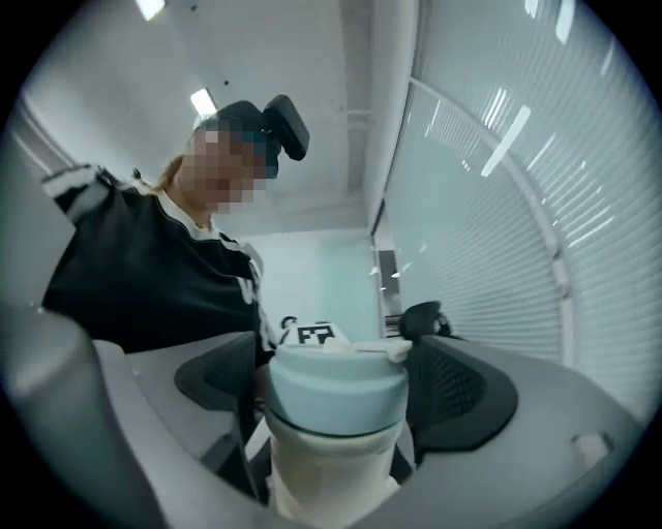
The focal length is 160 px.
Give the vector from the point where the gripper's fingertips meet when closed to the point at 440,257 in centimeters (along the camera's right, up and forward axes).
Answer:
(56.3, 9.3, 63.3)

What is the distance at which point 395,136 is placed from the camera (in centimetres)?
99.2

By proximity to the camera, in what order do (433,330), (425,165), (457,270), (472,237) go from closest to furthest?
1. (433,330)
2. (472,237)
3. (457,270)
4. (425,165)

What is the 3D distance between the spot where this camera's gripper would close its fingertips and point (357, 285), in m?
2.130

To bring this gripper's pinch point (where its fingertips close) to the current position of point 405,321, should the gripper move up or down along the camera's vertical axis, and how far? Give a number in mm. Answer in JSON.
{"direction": "down", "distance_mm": 205}

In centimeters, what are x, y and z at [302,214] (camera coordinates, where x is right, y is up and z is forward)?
(-58.0, 92.0, 271.8)

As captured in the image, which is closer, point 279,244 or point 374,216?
point 374,216

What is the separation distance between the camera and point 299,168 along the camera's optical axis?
7.628 ft

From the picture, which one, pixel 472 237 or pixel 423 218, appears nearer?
pixel 472 237

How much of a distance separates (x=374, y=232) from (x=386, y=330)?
1.419 meters

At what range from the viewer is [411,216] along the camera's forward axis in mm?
1033

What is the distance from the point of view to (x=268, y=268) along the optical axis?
7.771 feet

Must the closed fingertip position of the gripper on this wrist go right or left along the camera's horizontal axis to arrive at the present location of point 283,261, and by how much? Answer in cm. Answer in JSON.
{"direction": "left", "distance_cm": 78.7}

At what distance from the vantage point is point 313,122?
1614mm

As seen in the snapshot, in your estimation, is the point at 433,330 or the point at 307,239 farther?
the point at 307,239

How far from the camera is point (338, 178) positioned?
2490mm

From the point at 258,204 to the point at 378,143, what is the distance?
8.012ft

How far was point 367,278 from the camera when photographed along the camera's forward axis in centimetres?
221.9

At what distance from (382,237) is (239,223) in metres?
2.664

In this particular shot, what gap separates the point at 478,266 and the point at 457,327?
0.975 ft

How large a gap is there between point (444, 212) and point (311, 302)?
190.3 cm

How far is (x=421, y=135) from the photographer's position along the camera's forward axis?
2.322 feet

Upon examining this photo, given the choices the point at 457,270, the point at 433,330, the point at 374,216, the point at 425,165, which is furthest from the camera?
the point at 374,216

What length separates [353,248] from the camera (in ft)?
7.790

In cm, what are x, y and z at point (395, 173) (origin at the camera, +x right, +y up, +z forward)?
(52.8, 80.4, 120.0)

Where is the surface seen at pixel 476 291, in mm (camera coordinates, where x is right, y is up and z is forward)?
(556, -104, 489)

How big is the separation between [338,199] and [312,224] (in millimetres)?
700
